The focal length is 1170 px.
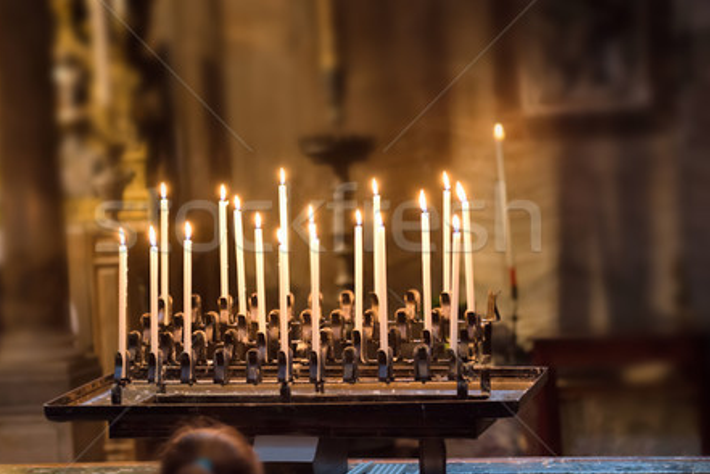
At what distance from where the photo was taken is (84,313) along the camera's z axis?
4458 millimetres

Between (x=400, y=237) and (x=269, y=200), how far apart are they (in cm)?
54

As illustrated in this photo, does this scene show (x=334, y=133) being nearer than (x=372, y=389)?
No

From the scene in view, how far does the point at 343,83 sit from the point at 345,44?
16 centimetres

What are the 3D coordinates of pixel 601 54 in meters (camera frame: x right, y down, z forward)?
(1.01, -0.75, 4.79)

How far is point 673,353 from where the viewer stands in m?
4.83

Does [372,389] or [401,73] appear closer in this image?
[372,389]

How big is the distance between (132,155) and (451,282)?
210 centimetres

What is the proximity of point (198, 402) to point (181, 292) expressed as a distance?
1.40m

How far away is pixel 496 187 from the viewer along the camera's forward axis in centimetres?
453

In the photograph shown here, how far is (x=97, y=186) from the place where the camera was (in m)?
4.67

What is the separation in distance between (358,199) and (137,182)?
89 cm

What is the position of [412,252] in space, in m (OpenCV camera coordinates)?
(0.22, 0.06, 4.45)

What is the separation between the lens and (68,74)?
197 inches

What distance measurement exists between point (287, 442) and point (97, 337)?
71.9 inches

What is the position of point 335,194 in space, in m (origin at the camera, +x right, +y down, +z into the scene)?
(-0.07, -0.16, 4.44)

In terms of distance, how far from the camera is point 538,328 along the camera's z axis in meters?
4.68

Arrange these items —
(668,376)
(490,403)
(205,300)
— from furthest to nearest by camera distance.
(668,376)
(205,300)
(490,403)

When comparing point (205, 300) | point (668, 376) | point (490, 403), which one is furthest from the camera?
point (668, 376)

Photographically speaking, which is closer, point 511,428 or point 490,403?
point 490,403

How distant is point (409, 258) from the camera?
446cm

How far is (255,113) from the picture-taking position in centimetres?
493

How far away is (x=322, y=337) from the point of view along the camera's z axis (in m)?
2.95
